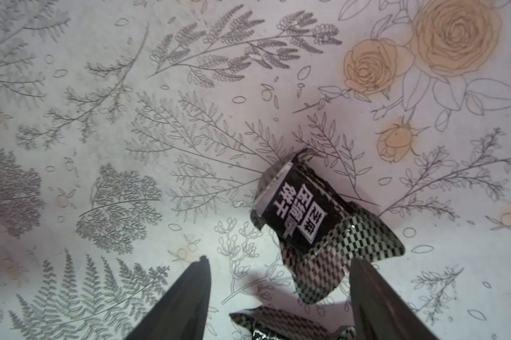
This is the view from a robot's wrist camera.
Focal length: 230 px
What lateral and vertical jog brings the TCP onto the line toward the black packet @ 285,334, in millimetres? 4 right and 56 down
How far ahead, along the approach direction, is the black packet @ 285,334 from the gripper fingers, in millimetres? Leave out the unit. 8
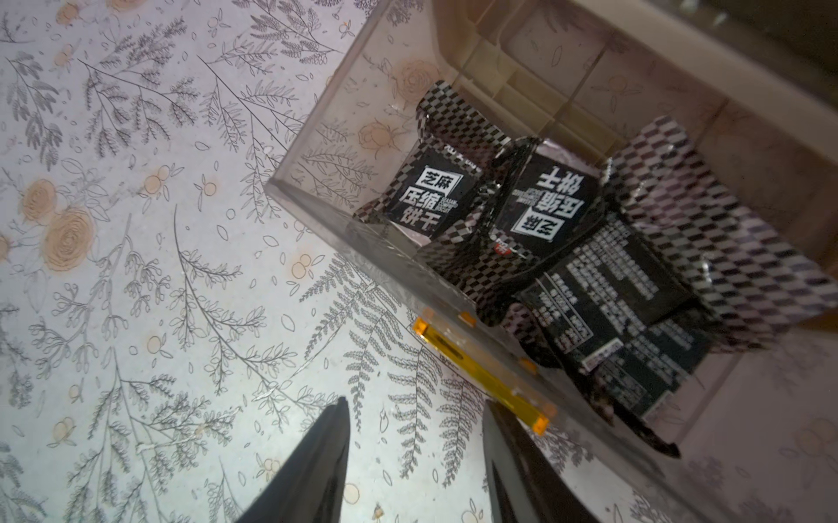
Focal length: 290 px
What lateral and vertical jog brings the TCP onto the line toward the black cookie packet @ 432,200, in millimetres? 7 right and 51 up
How far ahead, along the approach direction, is the black cookie packet @ 432,200 from the gripper fingers, in millimetres? Leave out the unit. 63
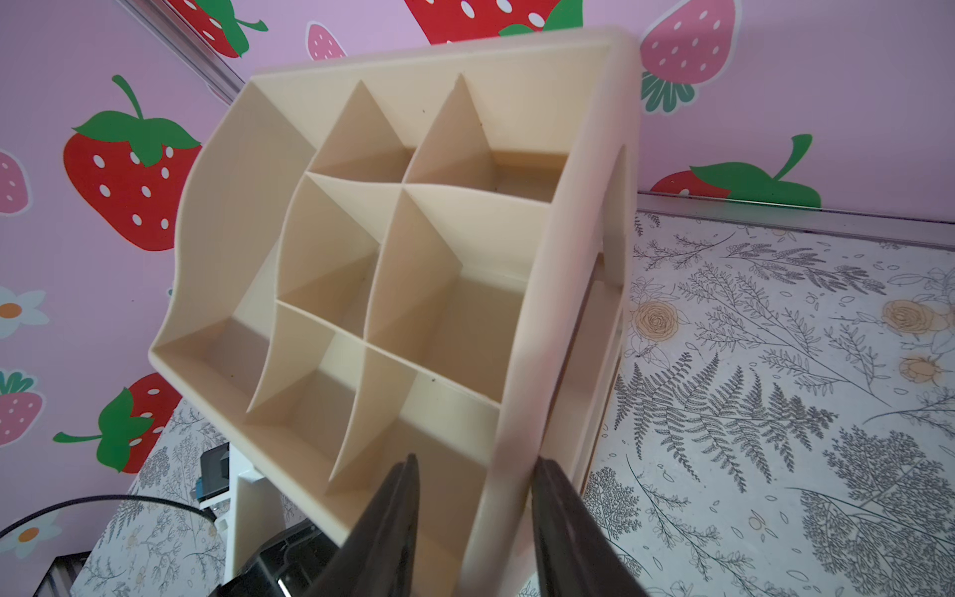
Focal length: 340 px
What lateral and vertical jog brings the TCP onto the line toward the divider @ 339,212, in millimetres? 64 left and 48 up
How far ahead, along the approach direction, is the divider @ 339,212 from the gripper fingers, in millimetres? Leave out the unit. 97
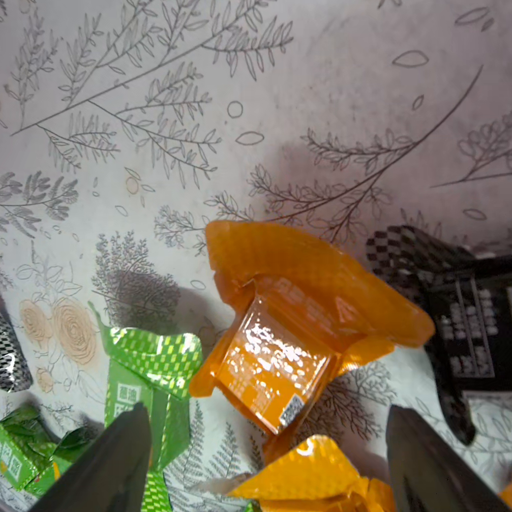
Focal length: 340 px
What lateral and vertical jog brings the TCP onto the line toward the shiny orange crimped cookie packet @ 320,319, in millimetres? 18 right and 14 up
How far ahead, along the approach direction, is the shiny orange crimped cookie packet @ 320,319 from the gripper fingers, in millimetres? Leave out the unit. 29
